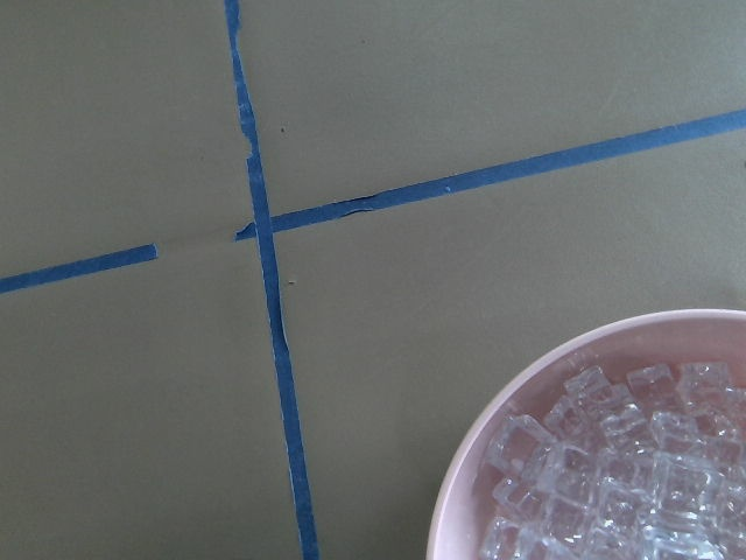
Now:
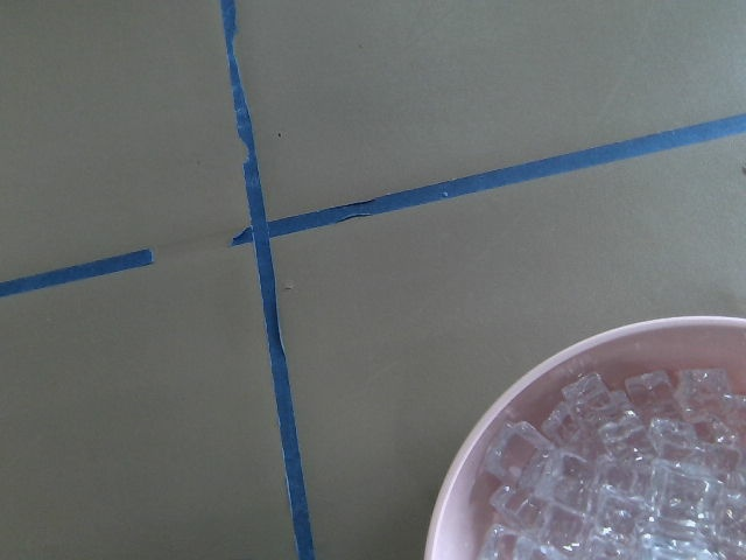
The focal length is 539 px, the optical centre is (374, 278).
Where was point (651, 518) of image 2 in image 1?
[652, 510]
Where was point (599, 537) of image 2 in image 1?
[601, 529]
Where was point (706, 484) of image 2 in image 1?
[708, 477]
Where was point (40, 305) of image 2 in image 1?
[44, 299]
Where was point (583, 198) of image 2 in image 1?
[585, 193]
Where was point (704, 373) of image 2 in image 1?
[706, 367]
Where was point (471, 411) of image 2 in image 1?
[473, 405]
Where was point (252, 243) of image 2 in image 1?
[255, 238]
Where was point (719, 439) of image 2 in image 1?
[721, 432]
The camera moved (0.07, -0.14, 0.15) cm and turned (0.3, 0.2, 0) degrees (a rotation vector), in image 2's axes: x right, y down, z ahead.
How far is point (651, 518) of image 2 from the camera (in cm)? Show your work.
Same point in image 1: (652, 510)
Lens distortion: small
Without the rotation = (652, 510) rotated by (-0.3, -0.2, 0) degrees = (650, 513)
Shift in y = 513 − 518 = -5 px, too small to triangulate
Depth ≈ 23.4 cm
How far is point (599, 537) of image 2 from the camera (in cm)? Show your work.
Same point in image 1: (601, 529)
Lens distortion: small
Without the rotation = (601, 529) rotated by (-0.3, -0.2, 0) degrees = (599, 532)
Shift in y = 532 − 537 = -5 px, too small to triangulate
Depth ≈ 23.7 cm
